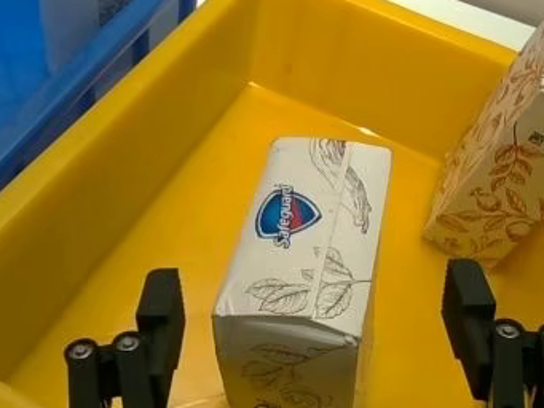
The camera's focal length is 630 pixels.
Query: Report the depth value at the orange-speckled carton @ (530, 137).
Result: 22.6 cm.
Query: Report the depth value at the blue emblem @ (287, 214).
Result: 15.4 cm.
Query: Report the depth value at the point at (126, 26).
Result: 25.5 cm.
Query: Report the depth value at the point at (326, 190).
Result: 15.8 cm.
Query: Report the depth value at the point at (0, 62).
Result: 32.7 cm.
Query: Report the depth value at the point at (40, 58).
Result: 33.4 cm.
